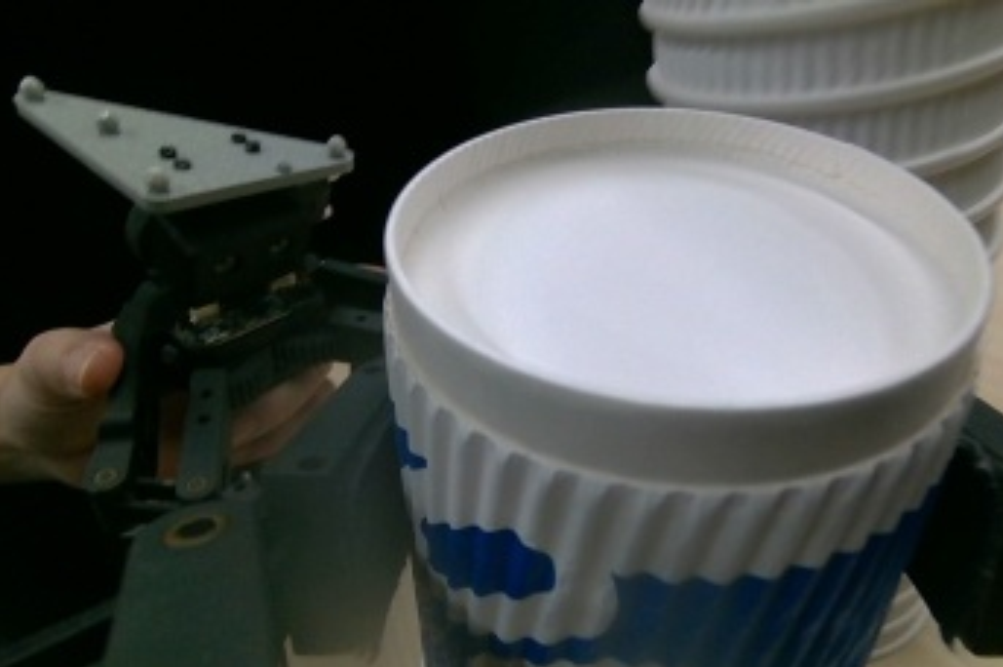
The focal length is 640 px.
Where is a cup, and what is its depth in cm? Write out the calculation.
Position in the image: (691, 285)
Opposite edges: (396, 405), (966, 405)
Apparent span = 966 − 396 = 570 px
True span ≈ 5.5 cm
Depth = focal length × true span / apparent span = 640 × 5.5 / 570 = 6.2 cm
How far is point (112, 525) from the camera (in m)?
0.17
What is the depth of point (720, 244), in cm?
7.2
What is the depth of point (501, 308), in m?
0.06
